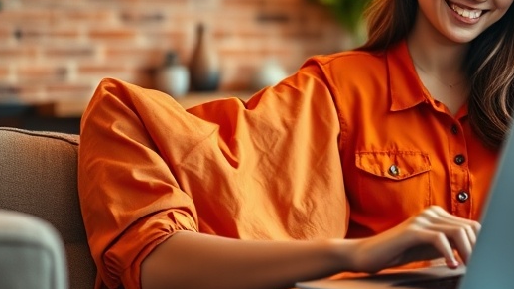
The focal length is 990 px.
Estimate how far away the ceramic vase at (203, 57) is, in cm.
423.8
